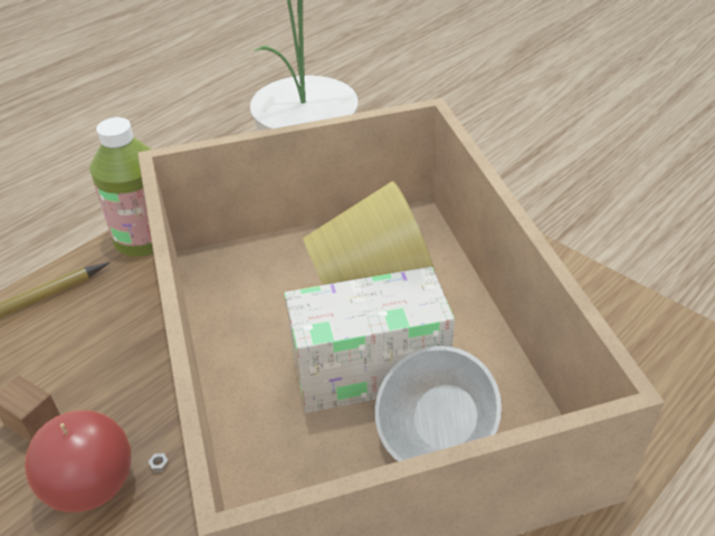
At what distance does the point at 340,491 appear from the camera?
0.458 meters

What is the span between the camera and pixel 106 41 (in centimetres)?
272.7

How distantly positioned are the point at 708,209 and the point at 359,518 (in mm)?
1753

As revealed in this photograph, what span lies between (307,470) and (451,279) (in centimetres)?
24.7

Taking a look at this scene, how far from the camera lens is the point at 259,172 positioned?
0.764 metres

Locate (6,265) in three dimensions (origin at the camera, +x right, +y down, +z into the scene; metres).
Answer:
(-0.839, -0.007, 1.885)

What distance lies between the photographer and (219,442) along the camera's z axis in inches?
24.67

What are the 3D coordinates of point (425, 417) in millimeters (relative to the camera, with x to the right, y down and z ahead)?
(54, 120, 626)

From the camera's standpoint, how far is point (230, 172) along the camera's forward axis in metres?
0.755

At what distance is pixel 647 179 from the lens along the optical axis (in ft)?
6.752

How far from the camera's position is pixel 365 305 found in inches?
24.40

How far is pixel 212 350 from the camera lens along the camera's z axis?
69.9cm

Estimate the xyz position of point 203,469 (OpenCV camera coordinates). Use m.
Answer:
(-0.093, 0.122, 0.473)

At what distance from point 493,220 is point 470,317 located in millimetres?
94

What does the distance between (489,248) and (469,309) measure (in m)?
0.061

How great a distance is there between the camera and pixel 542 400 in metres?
0.646

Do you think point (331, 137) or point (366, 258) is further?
point (331, 137)

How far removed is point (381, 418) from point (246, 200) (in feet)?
0.933

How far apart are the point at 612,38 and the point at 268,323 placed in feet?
7.578
